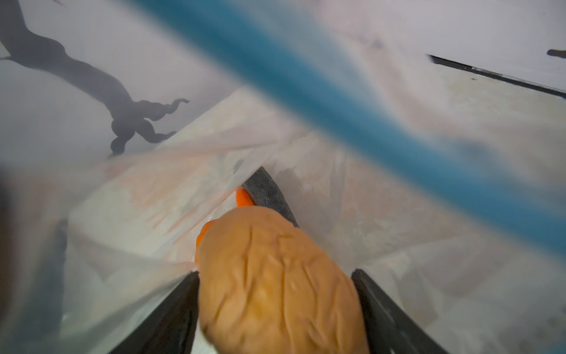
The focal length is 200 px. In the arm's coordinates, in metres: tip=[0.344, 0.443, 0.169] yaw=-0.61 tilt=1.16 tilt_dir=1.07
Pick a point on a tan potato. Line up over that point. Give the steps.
Tan potato: at (280, 303)
Spot straight below the gripper: (272, 281)
Error right in the image ≈ 0.009 m
Error up in the image ≈ -0.012 m
Image right, in the arm's axes = (cos(yaw), sin(yaw)) = (cos(-0.61), sin(-0.61)) = (0.820, -0.573)
Image up, in the arm's axes = (-sin(yaw), cos(yaw)) = (0.573, 0.820)
Move = error right × image right + error up × image up = 0.009 × (0.820, -0.573) + (-0.012) × (0.573, 0.820) = (0.001, -0.015) m
New position = tip + move = (0.344, 0.443) + (0.001, -0.015) = (0.345, 0.428) m
Distance to move = √(0.001² + (-0.015)²) = 0.015 m
Lined up before the move (within 0.02 m)? 0.015 < 0.02, so yes
